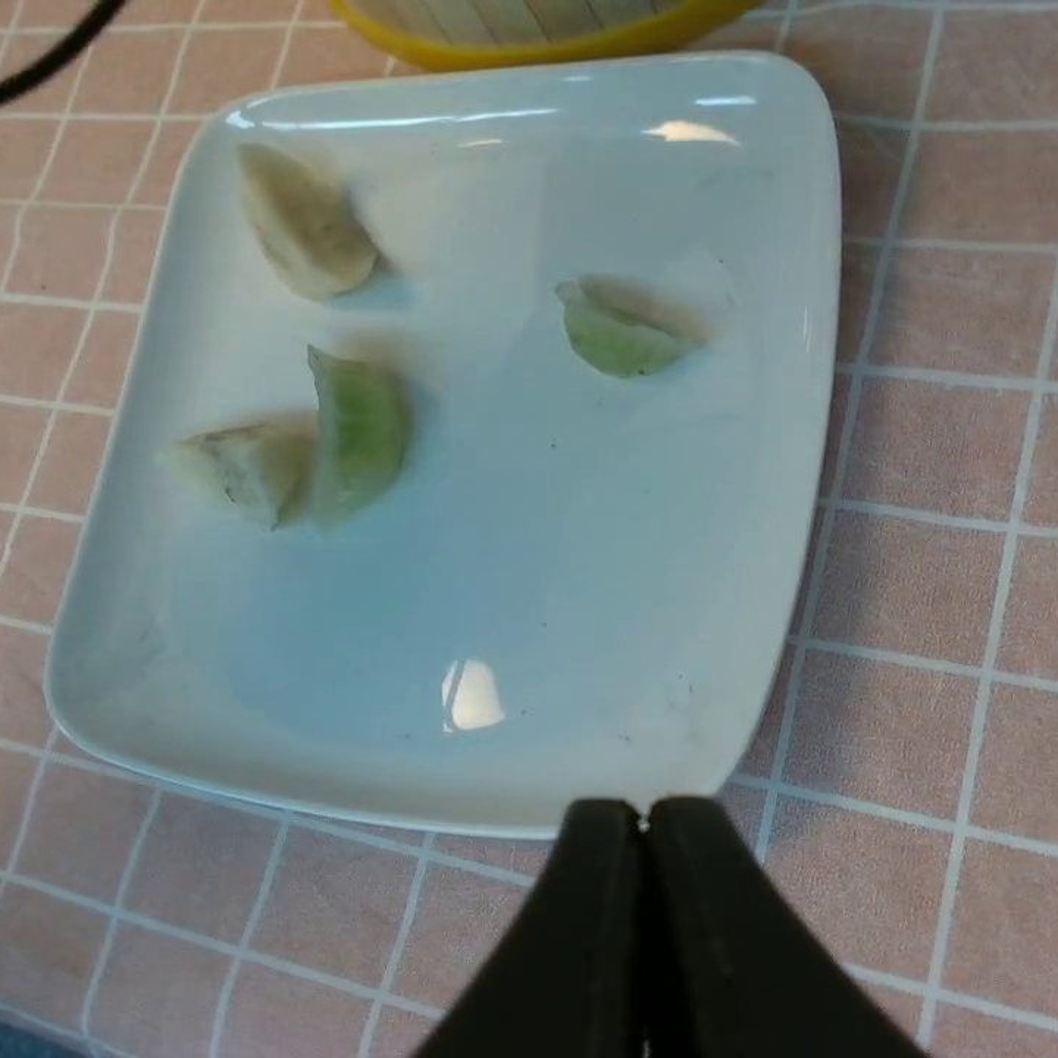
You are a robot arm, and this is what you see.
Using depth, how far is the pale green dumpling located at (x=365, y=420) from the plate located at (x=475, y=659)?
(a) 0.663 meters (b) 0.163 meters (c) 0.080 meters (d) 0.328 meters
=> (c) 0.080 meters
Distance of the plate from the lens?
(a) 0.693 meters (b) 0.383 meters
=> (b) 0.383 meters
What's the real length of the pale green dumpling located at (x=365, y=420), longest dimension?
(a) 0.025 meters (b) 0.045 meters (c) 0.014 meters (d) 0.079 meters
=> (b) 0.045 meters
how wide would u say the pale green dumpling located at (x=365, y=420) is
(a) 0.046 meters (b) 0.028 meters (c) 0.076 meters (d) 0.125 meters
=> (b) 0.028 meters
